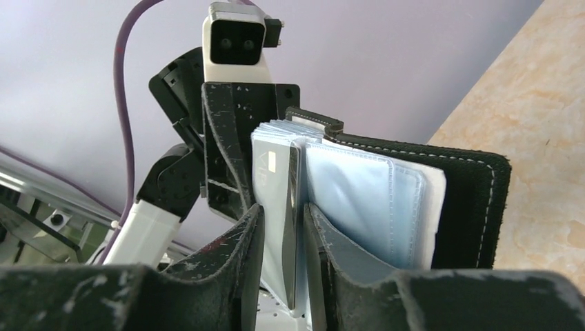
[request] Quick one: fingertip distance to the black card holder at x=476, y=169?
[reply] 0.087 m
